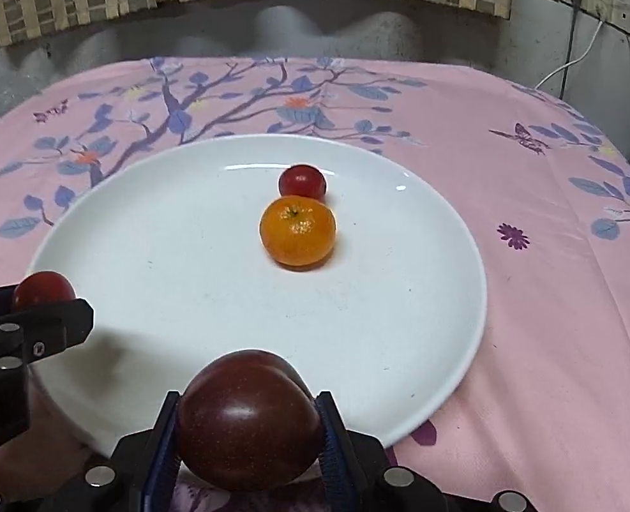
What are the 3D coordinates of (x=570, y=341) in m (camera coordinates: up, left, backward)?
(-0.045, -0.159, -0.200)

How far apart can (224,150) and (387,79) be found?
29.7 centimetres

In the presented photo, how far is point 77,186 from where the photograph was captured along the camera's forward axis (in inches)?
12.30

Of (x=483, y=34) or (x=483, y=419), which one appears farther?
(x=483, y=34)

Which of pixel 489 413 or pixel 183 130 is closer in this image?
pixel 489 413

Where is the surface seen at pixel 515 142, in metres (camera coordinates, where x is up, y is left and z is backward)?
(0.130, -0.226, -0.385)

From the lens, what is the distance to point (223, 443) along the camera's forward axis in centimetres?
8.9

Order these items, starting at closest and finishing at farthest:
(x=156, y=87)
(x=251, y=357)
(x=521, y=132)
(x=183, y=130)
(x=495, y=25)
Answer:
(x=251, y=357)
(x=183, y=130)
(x=521, y=132)
(x=156, y=87)
(x=495, y=25)

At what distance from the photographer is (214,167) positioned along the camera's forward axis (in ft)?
0.95

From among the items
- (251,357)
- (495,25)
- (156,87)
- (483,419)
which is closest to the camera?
(251,357)

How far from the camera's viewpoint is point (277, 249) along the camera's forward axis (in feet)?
0.72

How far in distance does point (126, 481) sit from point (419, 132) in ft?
1.27

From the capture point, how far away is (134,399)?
16.2 centimetres

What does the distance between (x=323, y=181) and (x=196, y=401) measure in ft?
0.63

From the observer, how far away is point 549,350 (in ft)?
0.64

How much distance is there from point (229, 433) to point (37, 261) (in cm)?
17.9

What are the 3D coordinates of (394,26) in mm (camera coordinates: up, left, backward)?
(570, -217, -847)

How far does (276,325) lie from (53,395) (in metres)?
0.12

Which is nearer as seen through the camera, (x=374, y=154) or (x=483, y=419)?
(x=483, y=419)

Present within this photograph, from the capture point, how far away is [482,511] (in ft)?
0.22

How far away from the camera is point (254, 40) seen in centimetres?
90.3

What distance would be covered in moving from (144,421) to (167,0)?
3.114 feet

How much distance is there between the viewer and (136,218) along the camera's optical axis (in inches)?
10.12
